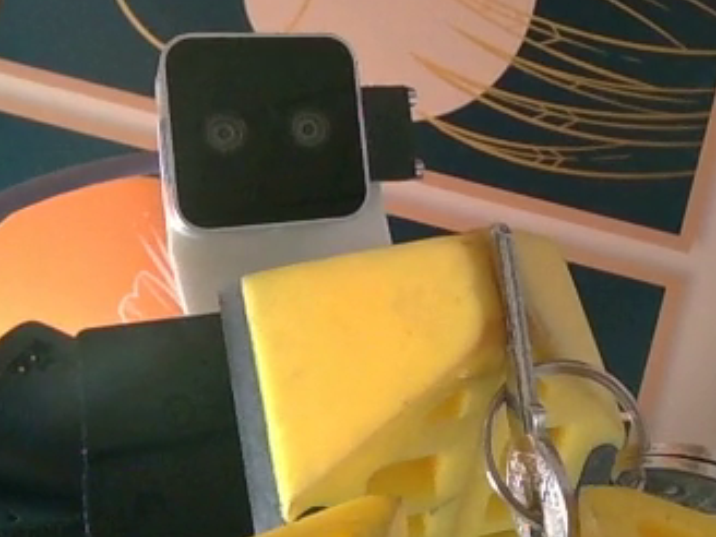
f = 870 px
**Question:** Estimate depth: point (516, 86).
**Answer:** About 689 mm

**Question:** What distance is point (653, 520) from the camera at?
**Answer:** About 79 mm

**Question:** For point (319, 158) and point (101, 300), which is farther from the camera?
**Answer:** Point (101, 300)

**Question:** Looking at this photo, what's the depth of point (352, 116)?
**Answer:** About 190 mm

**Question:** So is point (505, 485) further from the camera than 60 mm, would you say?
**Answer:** Yes

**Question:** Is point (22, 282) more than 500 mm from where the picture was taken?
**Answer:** Yes

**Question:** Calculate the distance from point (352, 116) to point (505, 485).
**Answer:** About 102 mm

